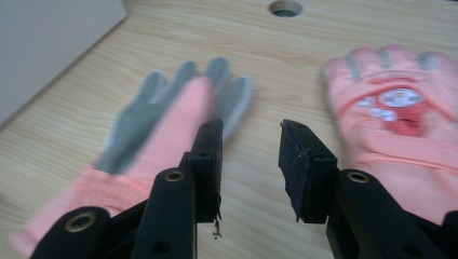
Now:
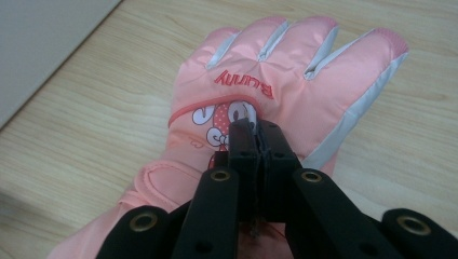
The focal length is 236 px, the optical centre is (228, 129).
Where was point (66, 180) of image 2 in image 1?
[27, 174]
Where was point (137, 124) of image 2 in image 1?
[89, 133]
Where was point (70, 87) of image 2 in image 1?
[46, 106]
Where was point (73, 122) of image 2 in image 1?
[43, 132]
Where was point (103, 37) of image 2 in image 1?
[79, 69]
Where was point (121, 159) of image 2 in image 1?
[71, 159]
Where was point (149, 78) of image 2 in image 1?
[106, 98]
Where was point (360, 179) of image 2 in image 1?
[255, 177]
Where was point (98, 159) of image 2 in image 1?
[54, 159]
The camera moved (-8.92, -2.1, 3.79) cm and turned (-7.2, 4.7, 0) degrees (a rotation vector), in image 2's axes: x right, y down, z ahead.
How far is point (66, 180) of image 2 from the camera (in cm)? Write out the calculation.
In image 1: (27, 174)
Lens distortion: small
Without the rotation = (27, 174) rotated by (7.2, -4.7, 0) degrees = (-5, 146)
Disparity in x = -5 - 66 = -71 px
Pixels from centre = -5 - 228 = -233 px
Depth = (focal length * move right - pixels from centre * move ahead) / disparity = (236 * (-8.92) - (-233) * 3.79) / (-71) = (-2105.12 - (-883.07)) / (-71) = -1222.05 / (-71) = 17.2 cm
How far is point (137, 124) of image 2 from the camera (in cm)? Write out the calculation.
In image 1: (89, 133)
Lens distortion: small
Without the rotation = (89, 133) rotated by (7.2, -4.7, 0) degrees = (61, 103)
Disparity in x = 61 - 137 = -76 px
Pixels from centre = 61 - 228 = -167 px
Depth = (focal length * move right - pixels from centre * move ahead) / disparity = (236 * (-8.92) - (-167) * 3.79) / (-76) = (-2105.12 - (-632.93)) / (-76) = -1472.19 / (-76) = 19.4 cm
